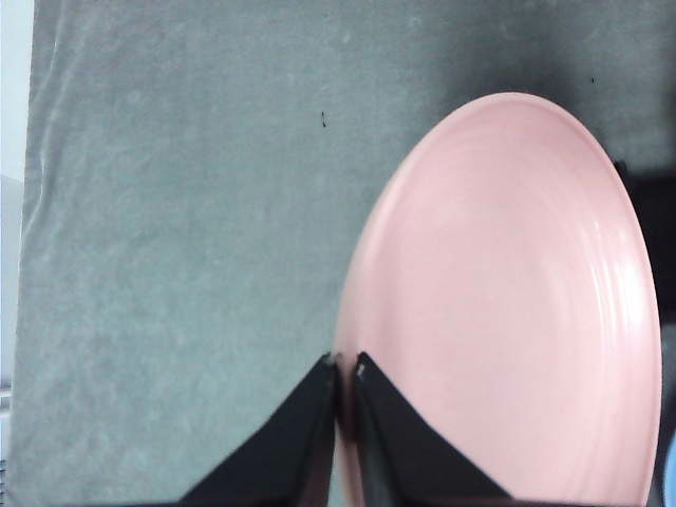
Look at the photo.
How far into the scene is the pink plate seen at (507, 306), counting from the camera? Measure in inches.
7.4 inches
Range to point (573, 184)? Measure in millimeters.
207 millimeters
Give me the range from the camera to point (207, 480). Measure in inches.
2.9 inches
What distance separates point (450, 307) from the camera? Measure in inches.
6.6 inches
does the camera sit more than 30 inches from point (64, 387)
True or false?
False
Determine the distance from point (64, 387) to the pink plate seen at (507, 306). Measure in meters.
0.475 meters
